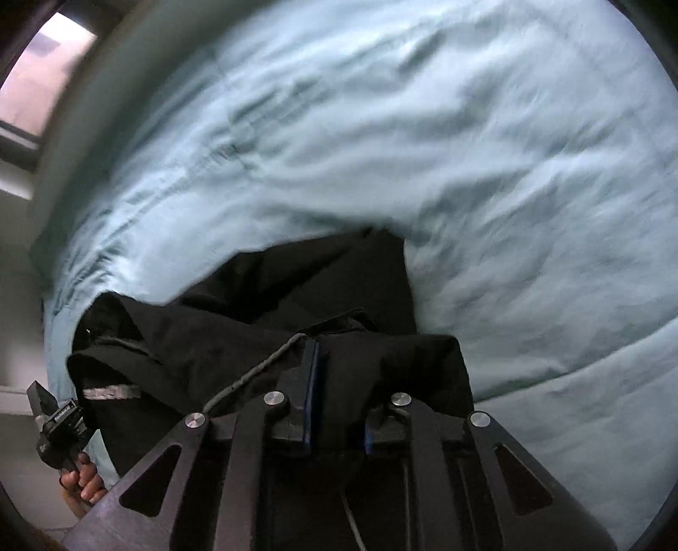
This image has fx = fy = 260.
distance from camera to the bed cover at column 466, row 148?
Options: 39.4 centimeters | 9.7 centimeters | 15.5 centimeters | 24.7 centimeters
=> 15.5 centimeters
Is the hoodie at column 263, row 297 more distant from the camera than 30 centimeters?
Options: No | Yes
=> No
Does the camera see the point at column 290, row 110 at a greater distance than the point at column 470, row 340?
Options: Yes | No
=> Yes
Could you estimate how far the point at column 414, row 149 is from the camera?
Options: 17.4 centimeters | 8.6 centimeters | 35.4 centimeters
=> 17.4 centimeters
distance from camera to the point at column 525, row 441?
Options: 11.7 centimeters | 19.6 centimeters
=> 11.7 centimeters
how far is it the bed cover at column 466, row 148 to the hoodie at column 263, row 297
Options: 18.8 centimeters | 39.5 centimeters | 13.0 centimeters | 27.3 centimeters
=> 18.8 centimeters
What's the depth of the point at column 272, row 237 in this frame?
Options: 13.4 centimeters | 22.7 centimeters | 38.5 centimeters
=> 22.7 centimeters
